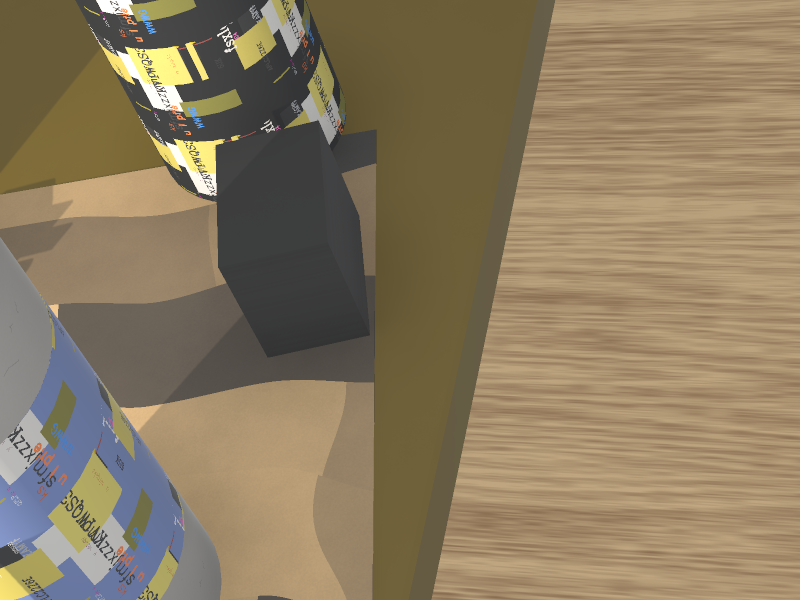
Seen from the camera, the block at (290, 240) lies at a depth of 63.6 cm.
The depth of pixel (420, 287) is 68.7 cm.
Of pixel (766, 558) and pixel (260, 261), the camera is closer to pixel (260, 261).
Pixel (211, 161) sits 71.0 cm from the camera.
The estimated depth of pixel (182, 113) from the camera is 68.7 cm.
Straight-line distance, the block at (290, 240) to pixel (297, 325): 4.6 cm.
